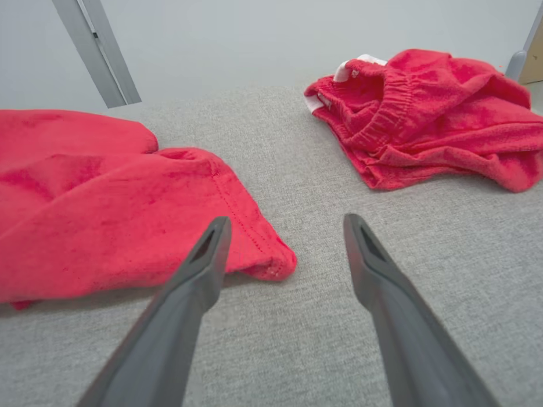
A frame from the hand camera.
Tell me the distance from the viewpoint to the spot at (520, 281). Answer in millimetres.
143
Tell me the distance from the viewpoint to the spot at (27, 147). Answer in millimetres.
225
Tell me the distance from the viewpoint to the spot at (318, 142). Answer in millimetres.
238
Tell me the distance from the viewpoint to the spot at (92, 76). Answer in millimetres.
581
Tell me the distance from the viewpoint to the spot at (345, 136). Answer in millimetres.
214
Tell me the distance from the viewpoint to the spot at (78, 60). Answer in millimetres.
555
